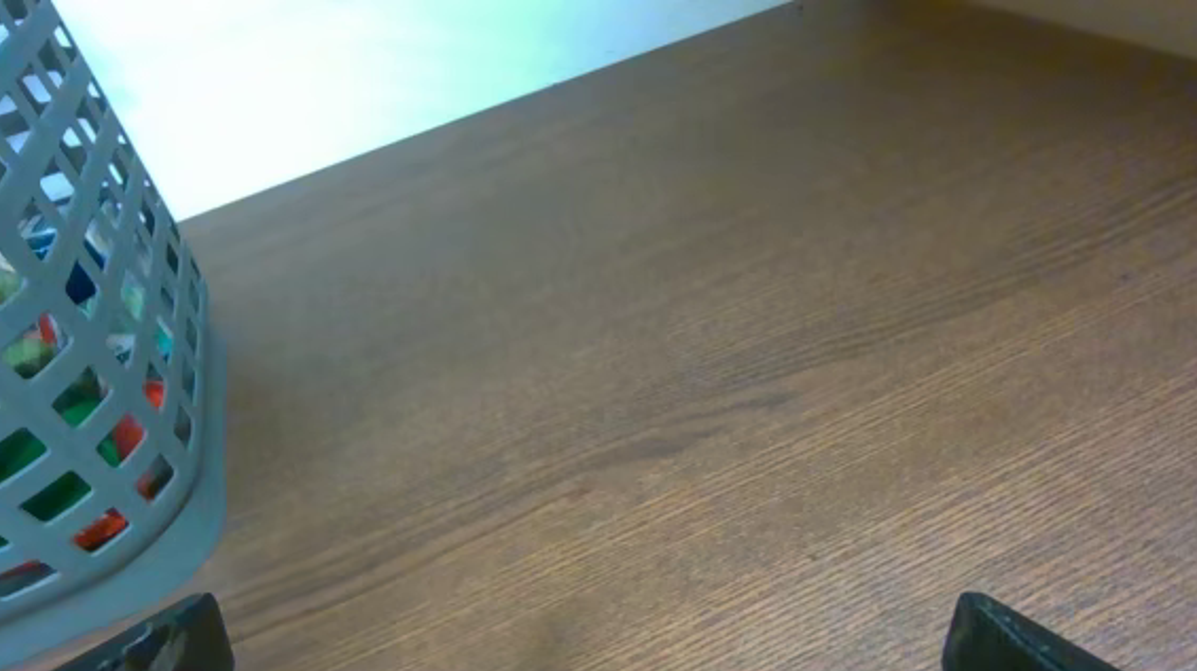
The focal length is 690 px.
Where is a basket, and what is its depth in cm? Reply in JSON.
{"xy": [70, 363], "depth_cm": 22.3}
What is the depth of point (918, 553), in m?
0.238
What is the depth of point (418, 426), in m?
0.330
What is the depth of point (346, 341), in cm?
39.1
